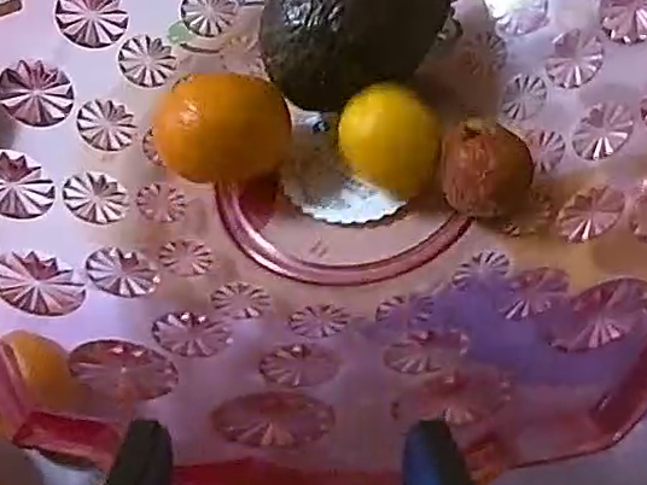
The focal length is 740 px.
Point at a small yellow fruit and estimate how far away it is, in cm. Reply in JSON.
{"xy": [388, 140], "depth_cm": 23.0}
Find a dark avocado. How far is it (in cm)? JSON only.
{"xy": [355, 21], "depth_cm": 23.7}
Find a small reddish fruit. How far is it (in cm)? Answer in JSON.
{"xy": [488, 164], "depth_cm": 21.9}
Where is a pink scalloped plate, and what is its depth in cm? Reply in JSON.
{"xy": [92, 263], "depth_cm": 22.4}
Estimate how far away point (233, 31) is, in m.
0.291
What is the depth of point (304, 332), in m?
0.216
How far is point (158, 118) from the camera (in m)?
0.243
